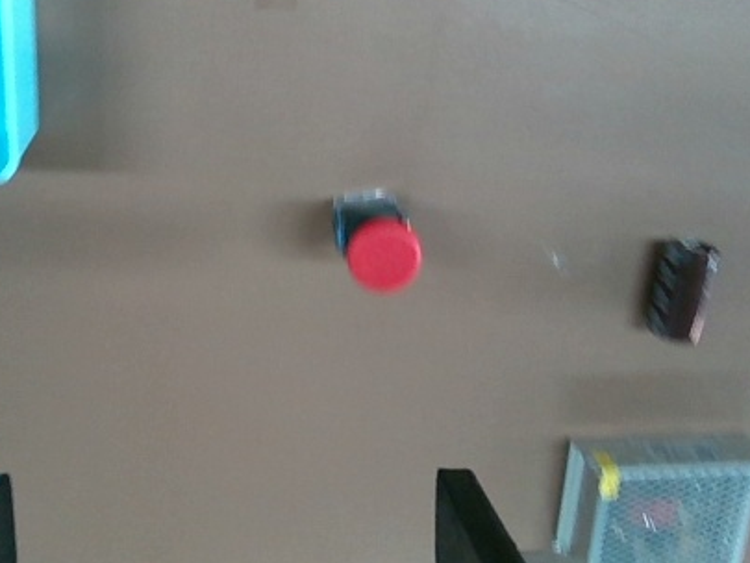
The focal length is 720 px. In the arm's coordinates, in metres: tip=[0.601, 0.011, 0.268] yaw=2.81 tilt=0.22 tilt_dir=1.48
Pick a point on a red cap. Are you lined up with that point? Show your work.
Red cap: at (386, 247)
Where the gripper would land: (231, 185)
Error right in the image: about 0.078 m
Error up in the image: about -0.015 m
Image right, in the arm's axes = (cos(yaw), sin(yaw)) = (cos(2.81), sin(2.81)) = (-0.946, 0.326)
Image up, in the arm's axes = (-sin(yaw), cos(yaw)) = (-0.326, -0.946)
Move = error right * image right + error up * image up = 0.078 * (-0.946, 0.326) + (-0.015) * (-0.326, -0.946) = (-0.069, 0.040) m
Goal = tip + move = (0.601, 0.011) + (-0.069, 0.040) = (0.532, 0.051) m
Distance to move = sqrt((-0.069)^2 + 0.040^2) = 0.080 m
Lined up (within 0.02 m)? 0.080 >= 0.02, so no
